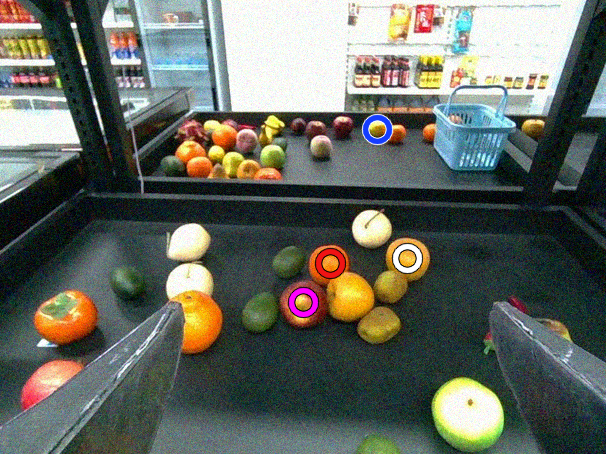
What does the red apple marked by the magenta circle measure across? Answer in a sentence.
In reality, the red apple marked by the magenta circle is 8.1 cm wide.
